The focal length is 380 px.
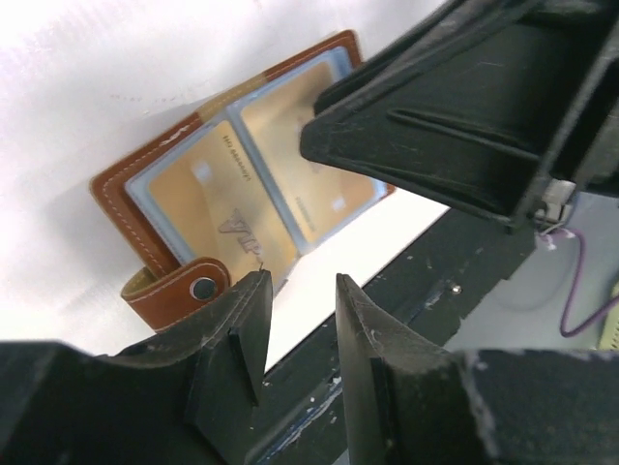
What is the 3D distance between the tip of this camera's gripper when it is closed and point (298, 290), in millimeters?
94

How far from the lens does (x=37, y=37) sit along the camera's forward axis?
0.441ft

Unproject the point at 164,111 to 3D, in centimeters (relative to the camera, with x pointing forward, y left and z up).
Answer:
(16.5, 6.5, 5.4)

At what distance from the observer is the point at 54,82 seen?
0.462ft

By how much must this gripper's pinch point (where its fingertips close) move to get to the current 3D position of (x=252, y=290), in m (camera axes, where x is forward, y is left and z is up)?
(-0.033, 0.014, 0.000)

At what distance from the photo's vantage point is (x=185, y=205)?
156 mm

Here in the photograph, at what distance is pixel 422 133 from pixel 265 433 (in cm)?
23.3

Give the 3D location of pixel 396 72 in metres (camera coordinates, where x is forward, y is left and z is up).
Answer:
(0.120, -0.026, 0.052)

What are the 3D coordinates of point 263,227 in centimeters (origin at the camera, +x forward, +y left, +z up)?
(19.5, 2.6, 0.5)

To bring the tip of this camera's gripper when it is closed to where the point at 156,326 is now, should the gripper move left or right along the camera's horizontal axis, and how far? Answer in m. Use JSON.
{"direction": "left", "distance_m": 0.057}

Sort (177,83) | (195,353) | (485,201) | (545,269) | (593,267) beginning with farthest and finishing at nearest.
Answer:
(593,267) → (545,269) → (177,83) → (485,201) → (195,353)

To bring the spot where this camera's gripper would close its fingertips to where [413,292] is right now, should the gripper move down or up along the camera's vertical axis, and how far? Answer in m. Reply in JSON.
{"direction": "down", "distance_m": 0.030}

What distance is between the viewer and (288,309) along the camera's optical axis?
0.24 m

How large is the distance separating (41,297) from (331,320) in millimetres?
172

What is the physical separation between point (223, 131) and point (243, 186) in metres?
0.03

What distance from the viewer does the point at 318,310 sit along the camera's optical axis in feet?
0.85

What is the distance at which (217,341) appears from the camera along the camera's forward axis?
78mm

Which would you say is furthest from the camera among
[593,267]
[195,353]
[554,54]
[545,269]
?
[593,267]

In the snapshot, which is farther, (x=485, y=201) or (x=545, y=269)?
(x=545, y=269)

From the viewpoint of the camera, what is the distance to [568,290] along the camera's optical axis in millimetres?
513

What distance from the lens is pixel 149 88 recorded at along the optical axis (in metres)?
0.16

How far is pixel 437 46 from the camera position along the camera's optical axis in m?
0.12

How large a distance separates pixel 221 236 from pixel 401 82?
10.0 centimetres

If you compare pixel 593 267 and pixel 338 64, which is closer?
pixel 338 64

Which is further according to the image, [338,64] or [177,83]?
[338,64]

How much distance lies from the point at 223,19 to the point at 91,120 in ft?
0.24

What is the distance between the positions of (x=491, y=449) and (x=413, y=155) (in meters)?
0.12
